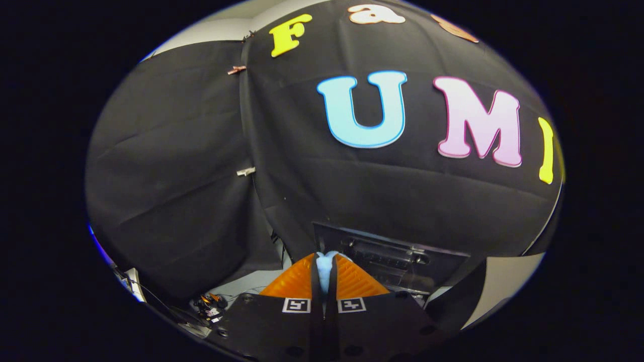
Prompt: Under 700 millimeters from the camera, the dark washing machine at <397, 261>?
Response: yes

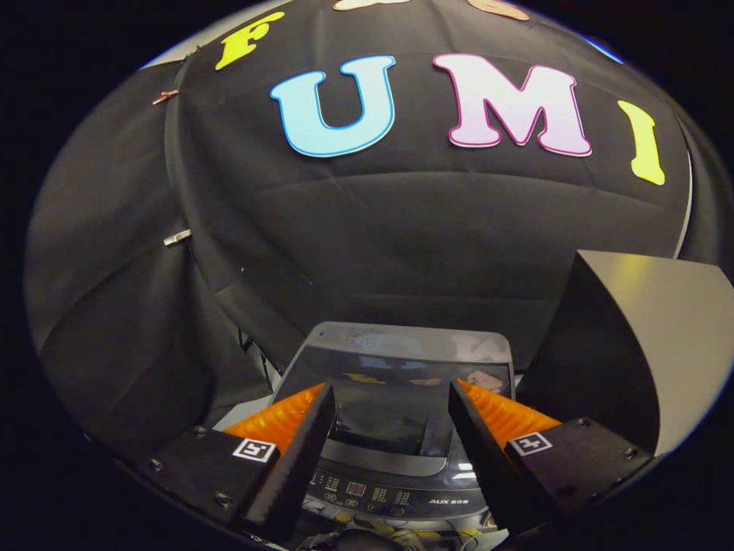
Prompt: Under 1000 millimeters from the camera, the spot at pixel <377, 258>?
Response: yes

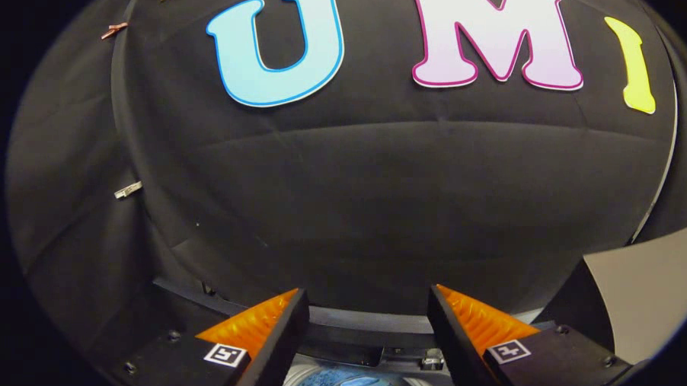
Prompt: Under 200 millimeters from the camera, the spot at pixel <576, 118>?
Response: no

